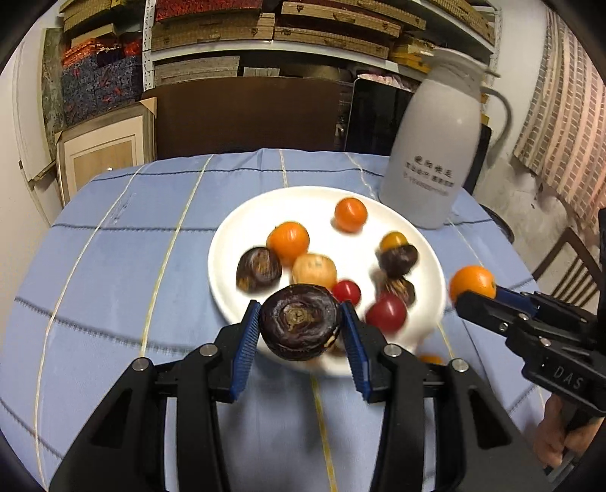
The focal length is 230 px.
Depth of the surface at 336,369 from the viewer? Around 0.150 m.
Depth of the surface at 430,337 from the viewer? Around 0.214 m.
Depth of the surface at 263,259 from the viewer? Around 0.216 m.
